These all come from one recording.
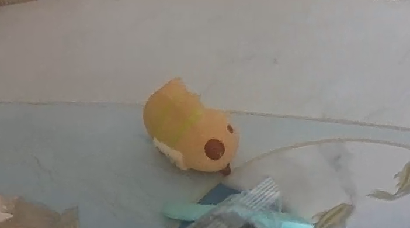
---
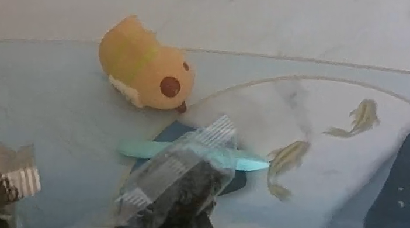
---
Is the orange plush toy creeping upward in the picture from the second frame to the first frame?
no
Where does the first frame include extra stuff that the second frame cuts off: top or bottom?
top
